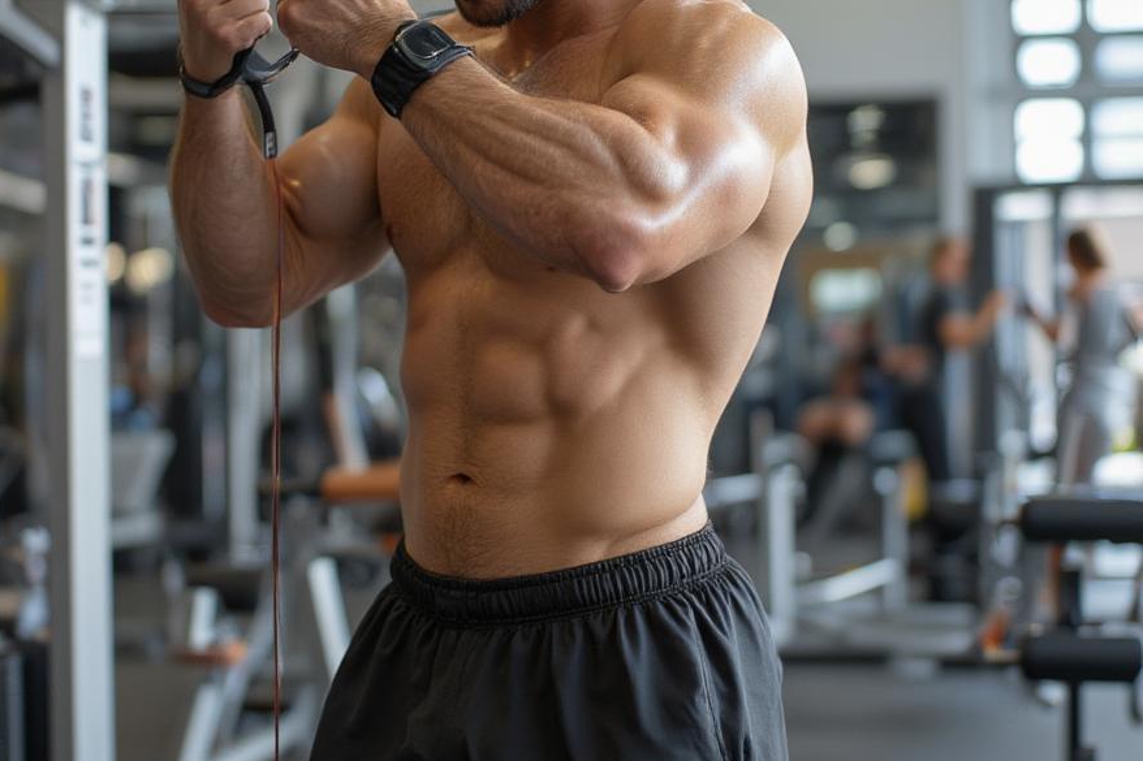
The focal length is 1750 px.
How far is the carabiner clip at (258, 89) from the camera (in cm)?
154.0
